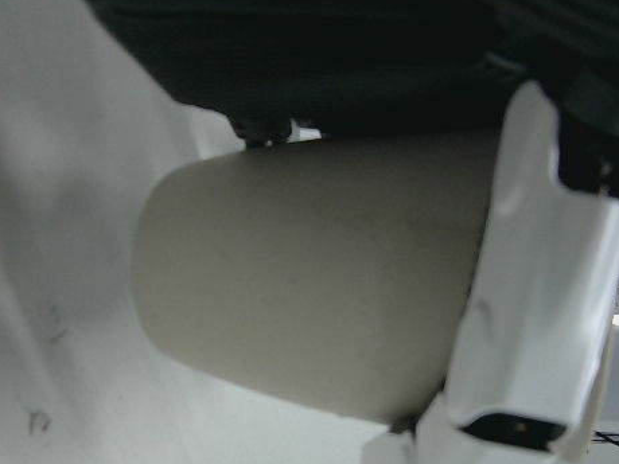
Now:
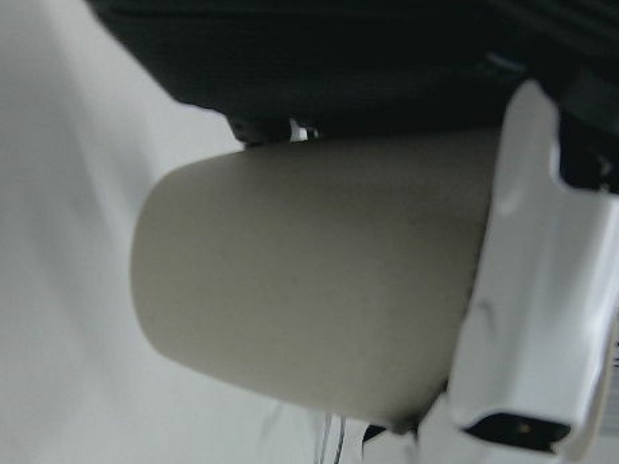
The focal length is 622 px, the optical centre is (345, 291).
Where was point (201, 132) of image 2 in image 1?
hidden
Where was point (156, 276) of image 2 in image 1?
moved
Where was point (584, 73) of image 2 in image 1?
on the gripper
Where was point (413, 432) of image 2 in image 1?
on the gripper
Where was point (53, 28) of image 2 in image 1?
hidden
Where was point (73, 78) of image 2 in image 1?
hidden
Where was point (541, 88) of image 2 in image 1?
on the gripper
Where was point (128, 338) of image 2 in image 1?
[315, 453]
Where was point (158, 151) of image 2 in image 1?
hidden
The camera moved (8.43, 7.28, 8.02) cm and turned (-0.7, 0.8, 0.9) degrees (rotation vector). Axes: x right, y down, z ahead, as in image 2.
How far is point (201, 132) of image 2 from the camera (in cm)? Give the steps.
Same point in image 1: hidden, so can't triangulate
Estimated depth ≈ 37.5 cm
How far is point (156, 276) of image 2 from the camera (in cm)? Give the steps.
Same point in image 1: it moved, so can't triangulate
Estimated depth ≈ 13.9 cm
